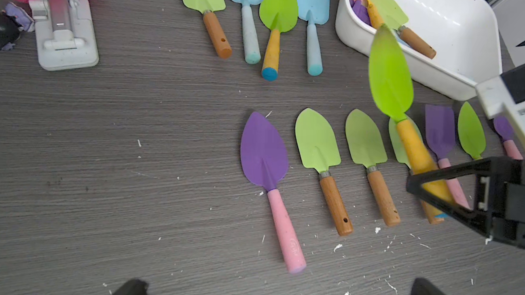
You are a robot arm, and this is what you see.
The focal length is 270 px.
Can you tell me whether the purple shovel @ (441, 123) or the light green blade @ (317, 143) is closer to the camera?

The light green blade

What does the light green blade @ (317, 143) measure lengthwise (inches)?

4.0 in

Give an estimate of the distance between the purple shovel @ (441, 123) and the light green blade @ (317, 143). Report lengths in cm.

26.1 cm

